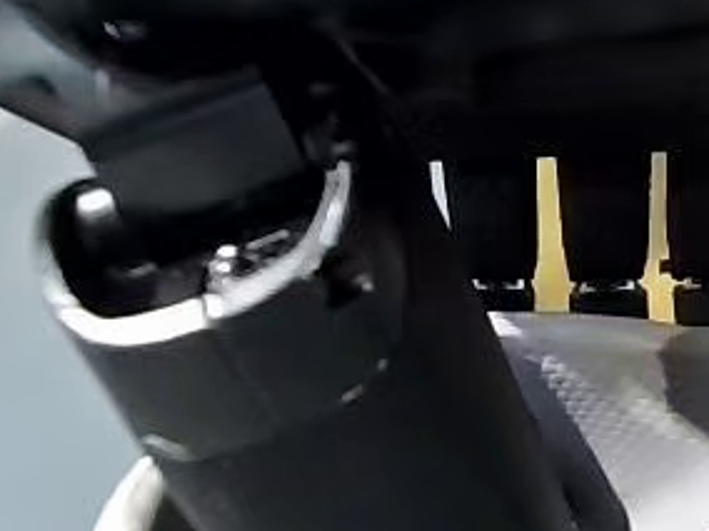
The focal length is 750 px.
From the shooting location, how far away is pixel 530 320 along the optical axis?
11.5cm

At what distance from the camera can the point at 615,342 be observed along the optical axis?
0.114 metres

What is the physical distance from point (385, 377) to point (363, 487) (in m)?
0.011

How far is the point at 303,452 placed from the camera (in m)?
0.063

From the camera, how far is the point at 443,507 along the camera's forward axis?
0.067m

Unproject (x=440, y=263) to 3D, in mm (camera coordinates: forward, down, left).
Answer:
(64, 0, -7)

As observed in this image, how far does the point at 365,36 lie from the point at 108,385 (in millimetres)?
34

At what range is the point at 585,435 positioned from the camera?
109mm

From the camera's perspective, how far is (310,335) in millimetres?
59

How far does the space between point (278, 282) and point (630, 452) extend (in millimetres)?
77

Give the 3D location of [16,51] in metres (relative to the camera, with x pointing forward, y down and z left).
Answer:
(0.063, -0.015, 0.023)

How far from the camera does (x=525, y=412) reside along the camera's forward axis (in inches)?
2.85

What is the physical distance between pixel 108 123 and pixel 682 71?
43 millimetres

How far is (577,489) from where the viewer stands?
3.88 inches

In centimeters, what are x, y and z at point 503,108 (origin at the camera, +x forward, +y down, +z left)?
(6.1, -1.3, -1.2)

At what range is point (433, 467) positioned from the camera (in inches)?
2.56
